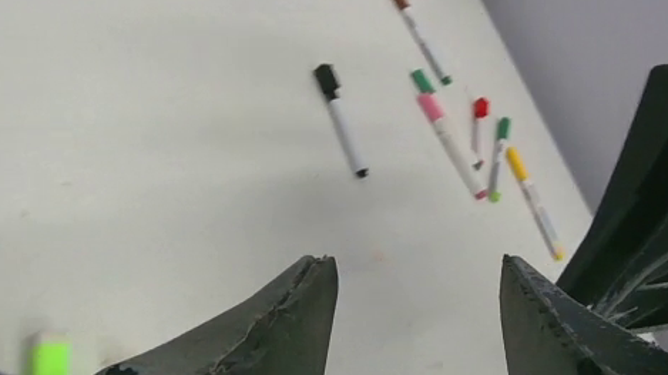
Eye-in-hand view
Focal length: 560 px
(1) Euclidean distance, fingertips → the black cap seen at 324,73?
Solution: approximately 35.5 centimeters
(2) The pink cap seen at 429,103, left or right of the fingertips, and how much?
Solution: 1.0 centimeters right
(3) Advance the TCP 30 centimeters along its approach direction: would it remain short of the pink cap seen at 429,103?
Solution: yes
